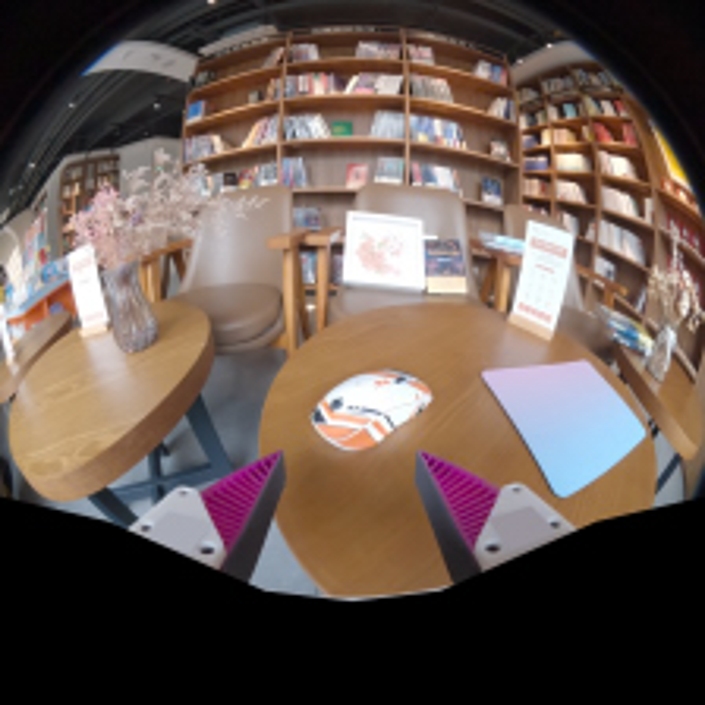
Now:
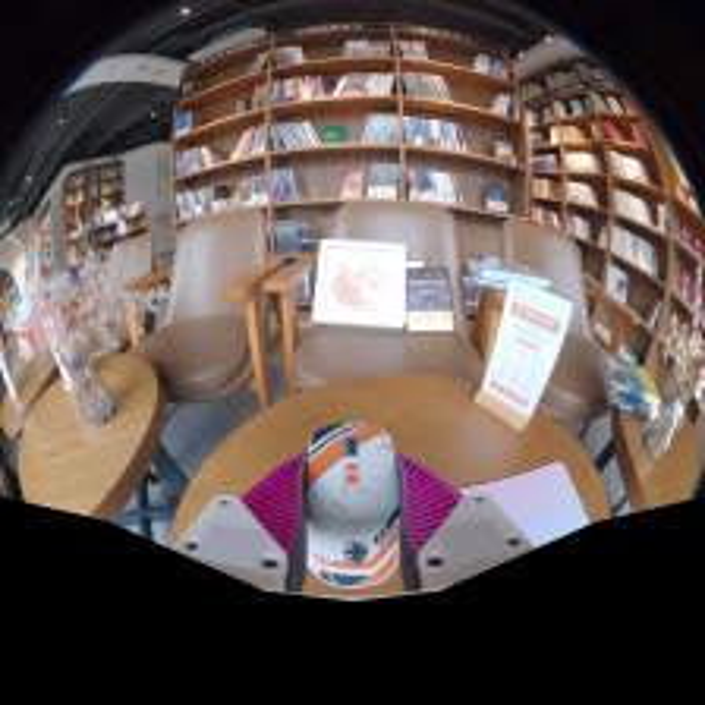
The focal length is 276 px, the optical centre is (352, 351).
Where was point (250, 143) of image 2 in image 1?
[262, 132]
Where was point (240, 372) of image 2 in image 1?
[272, 327]
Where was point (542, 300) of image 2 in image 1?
[554, 235]
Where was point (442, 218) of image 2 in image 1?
[453, 200]
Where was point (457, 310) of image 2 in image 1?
[469, 276]
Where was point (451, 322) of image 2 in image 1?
[464, 286]
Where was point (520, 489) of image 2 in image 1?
[564, 372]
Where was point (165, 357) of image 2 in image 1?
hidden
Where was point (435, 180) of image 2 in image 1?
[437, 174]
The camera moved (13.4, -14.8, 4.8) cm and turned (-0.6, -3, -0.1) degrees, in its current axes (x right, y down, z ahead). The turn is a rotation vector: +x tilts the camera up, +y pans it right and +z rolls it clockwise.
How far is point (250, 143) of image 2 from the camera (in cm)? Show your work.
Same point in image 1: (262, 132)
Lens distortion: too large to triangulate
Depth by eye ~ 134.6 cm
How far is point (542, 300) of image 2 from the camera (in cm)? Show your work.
Same point in image 1: (554, 235)
Lens distortion: too large to triangulate
Depth by eye ~ 29.4 cm
